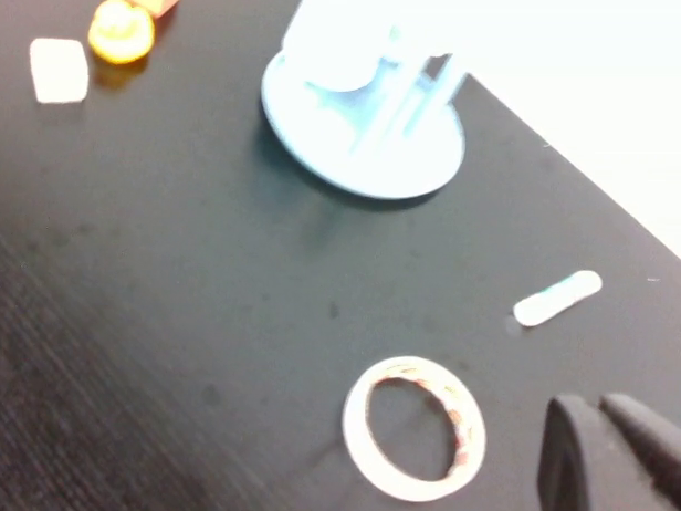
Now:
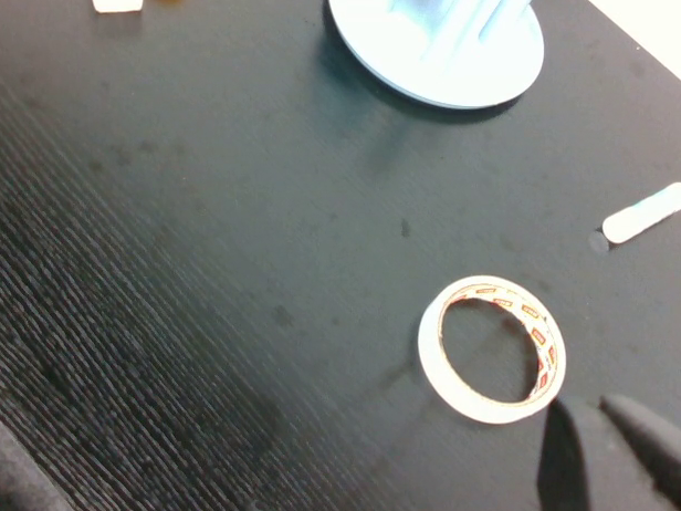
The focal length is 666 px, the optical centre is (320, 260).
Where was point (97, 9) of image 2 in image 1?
[39, 100]
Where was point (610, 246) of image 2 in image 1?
[524, 328]
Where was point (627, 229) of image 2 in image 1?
[537, 313]
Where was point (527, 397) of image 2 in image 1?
[448, 475]
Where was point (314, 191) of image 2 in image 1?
[247, 273]
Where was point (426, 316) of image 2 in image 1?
[352, 396]
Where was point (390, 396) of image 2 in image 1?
[317, 475]
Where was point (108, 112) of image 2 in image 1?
[48, 195]
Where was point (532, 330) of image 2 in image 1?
[451, 410]
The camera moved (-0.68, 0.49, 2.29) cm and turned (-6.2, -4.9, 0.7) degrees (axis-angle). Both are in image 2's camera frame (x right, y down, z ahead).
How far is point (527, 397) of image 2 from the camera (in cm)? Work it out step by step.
In image 1: (448, 475)
Lens distortion: small
Without the rotation = (448, 475) rotated by (6.2, 4.9, -0.7) degrees = (506, 399)
Shift in x = 506 − 527 = -21 px
Pixels from centre = 506 − 320 = 186 px
Depth = (focal length × move right − pixels from centre × move ahead) / shift = (666 × (-0.68) − 186 × 2.29) / (-21) = (-452.88 − 425.94) / (-21) = -878.82 / (-21) = 41.8 cm
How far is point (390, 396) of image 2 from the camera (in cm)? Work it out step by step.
In image 1: (317, 475)
Lens distortion: small
Without the rotation = (317, 475) rotated by (6.2, 4.9, -0.7) degrees = (376, 398)
Shift in x = 376 − 390 = -14 px
Pixels from centre = 376 − 320 = 56 px
Depth = (focal length × move right − pixels from centre × move ahead) / shift = (666 × (-0.68) − 56 × 2.29) / (-14) = (-452.88 − 128.24) / (-14) = -581.12 / (-14) = 41.5 cm
